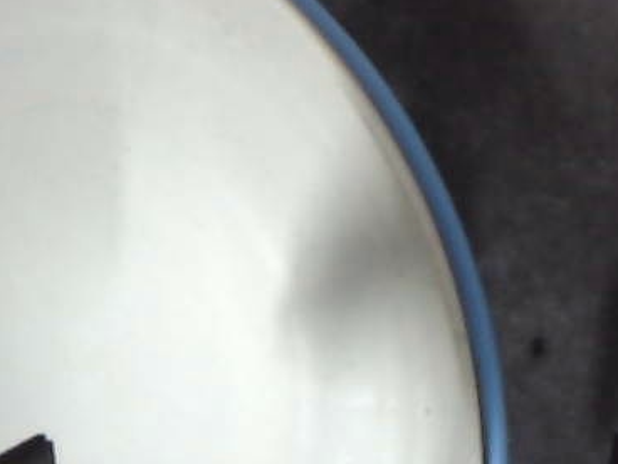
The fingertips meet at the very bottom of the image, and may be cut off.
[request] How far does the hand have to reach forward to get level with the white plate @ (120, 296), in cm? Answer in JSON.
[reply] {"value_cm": 5.9}
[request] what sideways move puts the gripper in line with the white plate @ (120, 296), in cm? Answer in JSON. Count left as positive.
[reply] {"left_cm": 5.0}
